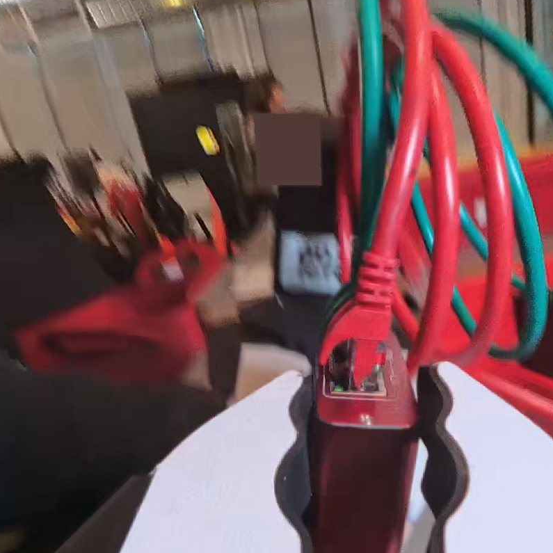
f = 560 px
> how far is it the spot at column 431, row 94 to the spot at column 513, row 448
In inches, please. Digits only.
2.9
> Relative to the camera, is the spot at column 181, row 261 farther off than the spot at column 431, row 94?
yes
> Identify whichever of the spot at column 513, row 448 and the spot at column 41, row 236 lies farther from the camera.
spot at column 41, row 236
